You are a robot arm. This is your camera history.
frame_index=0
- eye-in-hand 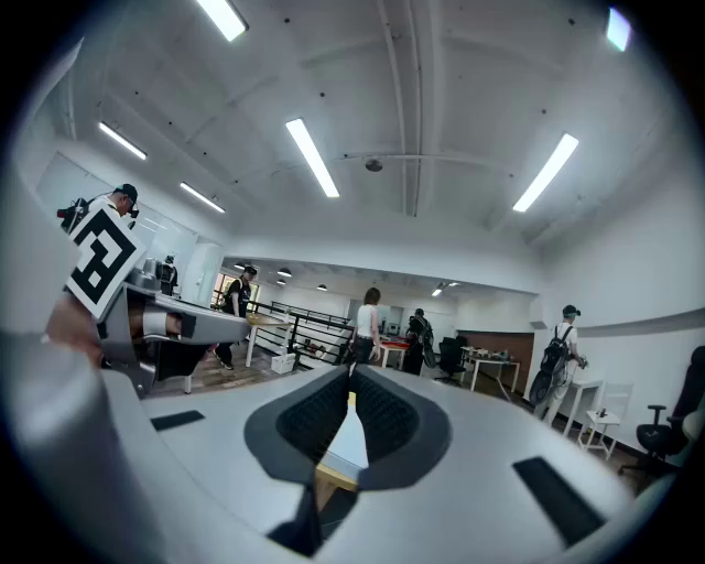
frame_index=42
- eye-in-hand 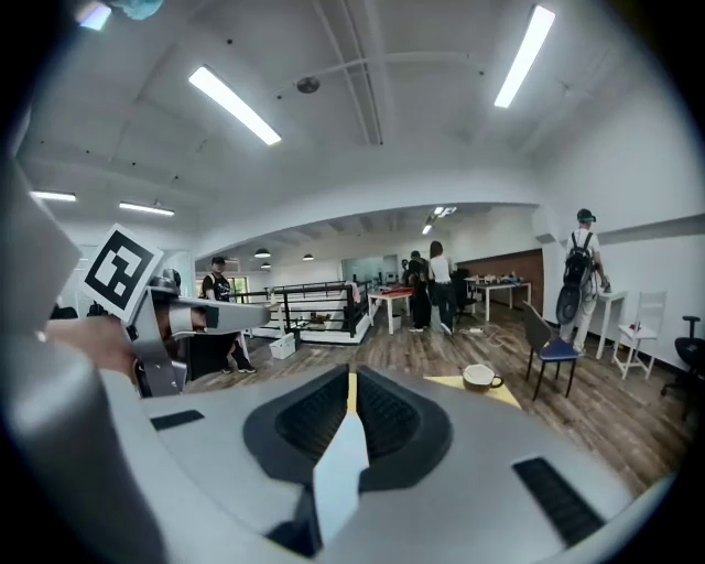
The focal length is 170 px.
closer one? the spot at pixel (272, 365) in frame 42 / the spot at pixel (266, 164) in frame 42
The spot at pixel (272, 365) in frame 42

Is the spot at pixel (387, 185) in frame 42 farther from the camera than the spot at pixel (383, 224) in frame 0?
Nope

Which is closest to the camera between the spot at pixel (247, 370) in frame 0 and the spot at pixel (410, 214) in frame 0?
The spot at pixel (247, 370) in frame 0

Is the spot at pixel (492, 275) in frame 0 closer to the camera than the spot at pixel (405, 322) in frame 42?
Yep

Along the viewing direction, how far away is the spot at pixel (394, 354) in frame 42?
2.29 m

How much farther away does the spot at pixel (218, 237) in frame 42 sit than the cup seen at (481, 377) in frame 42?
3.10 m

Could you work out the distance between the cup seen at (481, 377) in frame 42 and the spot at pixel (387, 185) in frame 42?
2.84 m

